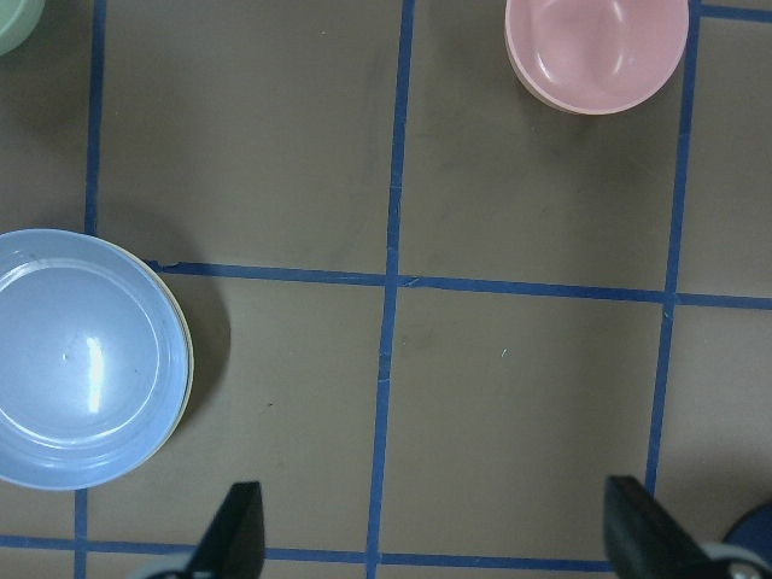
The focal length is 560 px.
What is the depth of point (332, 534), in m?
0.481
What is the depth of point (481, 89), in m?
0.461
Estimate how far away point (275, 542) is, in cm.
48.0
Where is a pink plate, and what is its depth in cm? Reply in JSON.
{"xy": [591, 57], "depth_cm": 45.7}
